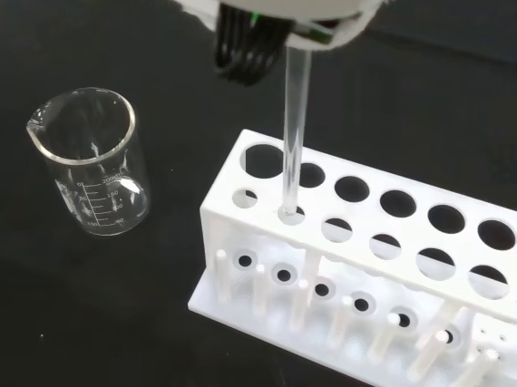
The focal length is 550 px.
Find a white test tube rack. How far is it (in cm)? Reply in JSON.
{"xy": [439, 286], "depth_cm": 30.9}
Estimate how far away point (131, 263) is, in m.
0.422
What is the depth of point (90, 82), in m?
0.542
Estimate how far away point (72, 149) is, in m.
0.417
